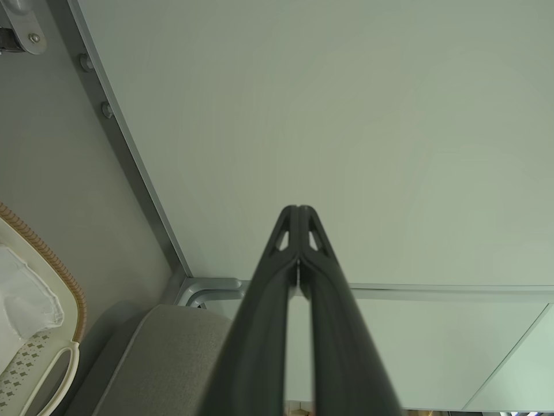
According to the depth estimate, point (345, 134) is 56.5 centimeters from the camera.
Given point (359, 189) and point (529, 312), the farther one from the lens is point (529, 312).
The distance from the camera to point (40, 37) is 42.1 centimeters.
